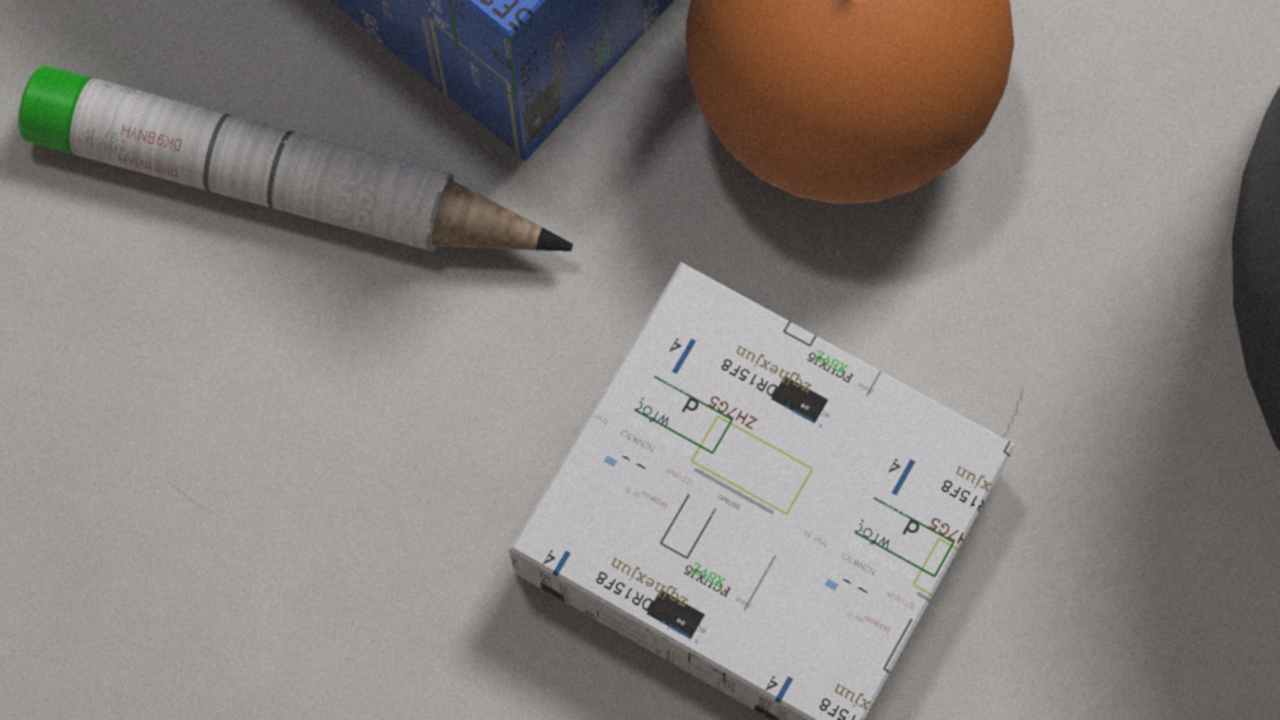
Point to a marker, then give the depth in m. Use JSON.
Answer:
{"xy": [267, 165], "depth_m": 0.637}

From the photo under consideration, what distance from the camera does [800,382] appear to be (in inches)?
24.06

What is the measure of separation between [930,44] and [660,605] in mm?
136

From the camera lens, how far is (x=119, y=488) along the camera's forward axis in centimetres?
63.5

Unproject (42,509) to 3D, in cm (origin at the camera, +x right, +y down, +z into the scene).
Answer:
(-13.9, 3.5, 63.4)

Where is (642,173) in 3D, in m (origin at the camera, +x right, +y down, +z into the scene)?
(0.001, -0.045, 0.655)

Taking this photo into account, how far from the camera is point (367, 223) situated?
0.638 metres

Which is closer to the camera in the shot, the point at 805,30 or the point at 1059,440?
the point at 805,30

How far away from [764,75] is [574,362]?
8.8 centimetres

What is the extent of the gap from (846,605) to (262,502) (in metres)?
0.139

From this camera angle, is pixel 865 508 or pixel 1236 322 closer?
pixel 865 508

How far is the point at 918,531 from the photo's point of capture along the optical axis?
602 millimetres

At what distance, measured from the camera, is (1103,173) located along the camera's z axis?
25.79 inches

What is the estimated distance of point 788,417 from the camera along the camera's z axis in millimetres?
609

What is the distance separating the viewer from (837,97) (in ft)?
1.951

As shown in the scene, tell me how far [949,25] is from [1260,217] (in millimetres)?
85

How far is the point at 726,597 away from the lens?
0.598 meters
